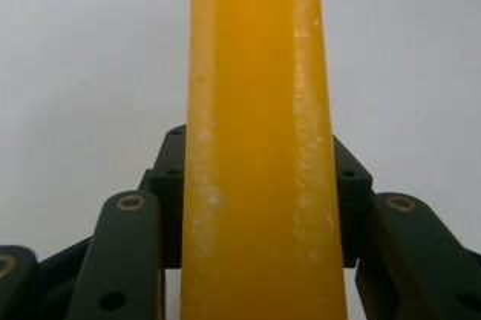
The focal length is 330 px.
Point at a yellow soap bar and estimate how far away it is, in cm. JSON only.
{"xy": [264, 287], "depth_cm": 6.7}
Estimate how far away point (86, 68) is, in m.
0.18
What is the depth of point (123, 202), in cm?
7.9
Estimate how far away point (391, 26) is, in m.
0.20
